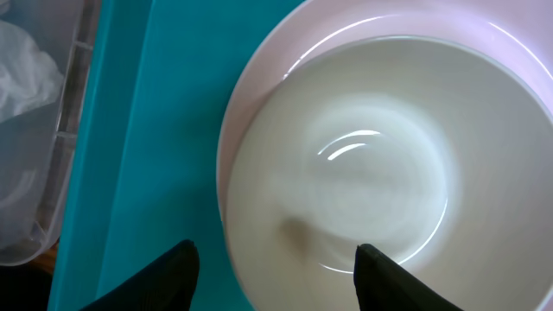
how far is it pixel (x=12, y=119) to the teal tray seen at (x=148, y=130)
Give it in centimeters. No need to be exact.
6 centimeters.

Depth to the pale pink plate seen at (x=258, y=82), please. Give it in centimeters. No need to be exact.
13 centimeters.

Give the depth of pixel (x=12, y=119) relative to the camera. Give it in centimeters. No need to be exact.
13 centimeters.

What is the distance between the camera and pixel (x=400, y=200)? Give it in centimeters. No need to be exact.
14 centimeters.

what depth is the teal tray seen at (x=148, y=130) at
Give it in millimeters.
147 millimeters.

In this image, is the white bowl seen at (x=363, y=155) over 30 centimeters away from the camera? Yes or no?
No.

